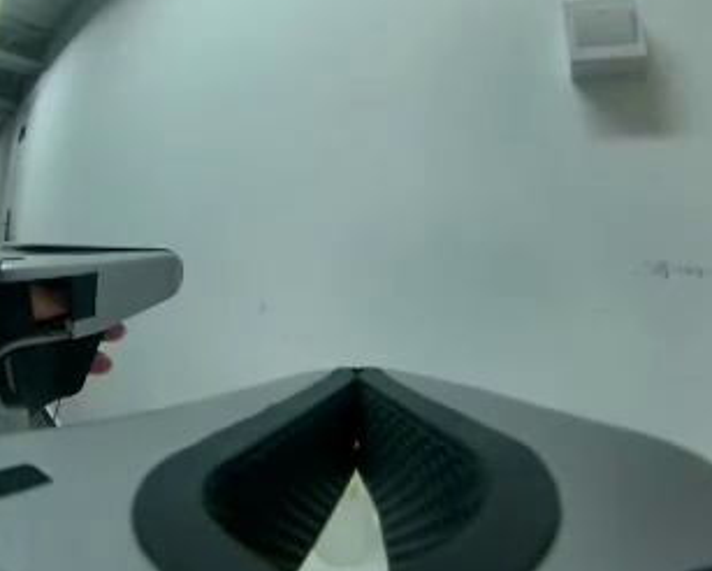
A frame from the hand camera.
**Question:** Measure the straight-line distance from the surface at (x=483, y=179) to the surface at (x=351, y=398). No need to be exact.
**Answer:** about 364 mm

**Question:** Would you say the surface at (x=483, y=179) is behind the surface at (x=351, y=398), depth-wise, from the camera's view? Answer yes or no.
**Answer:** yes

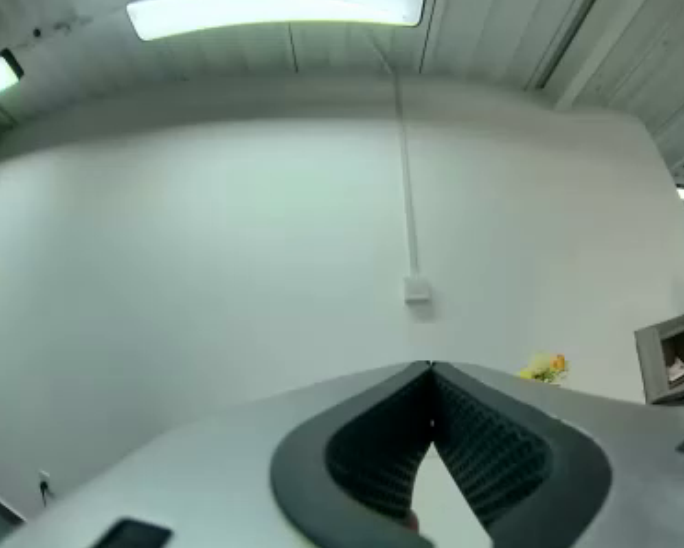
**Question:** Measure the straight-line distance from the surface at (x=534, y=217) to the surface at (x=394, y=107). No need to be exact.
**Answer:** about 916 mm

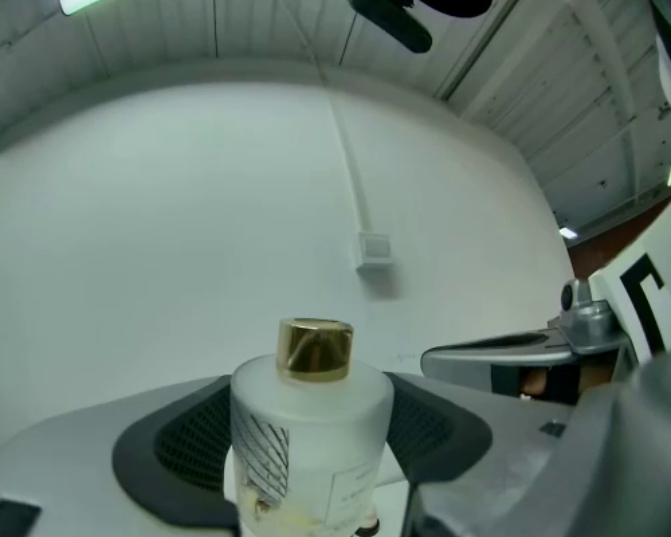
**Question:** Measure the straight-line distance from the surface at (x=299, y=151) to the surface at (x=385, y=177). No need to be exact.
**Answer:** about 296 mm

